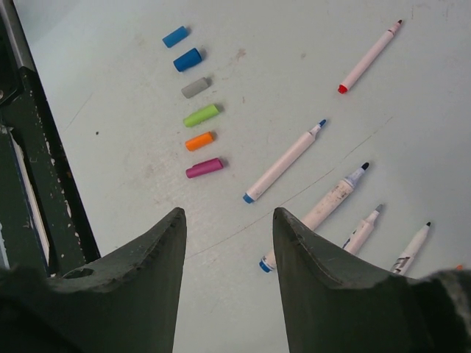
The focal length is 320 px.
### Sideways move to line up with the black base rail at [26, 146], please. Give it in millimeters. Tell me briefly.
It's 293 mm left.

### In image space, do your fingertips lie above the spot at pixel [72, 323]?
Yes.

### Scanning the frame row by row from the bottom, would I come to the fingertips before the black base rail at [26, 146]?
Yes.

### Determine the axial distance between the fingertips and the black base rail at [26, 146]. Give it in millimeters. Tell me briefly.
Estimated 240 mm.

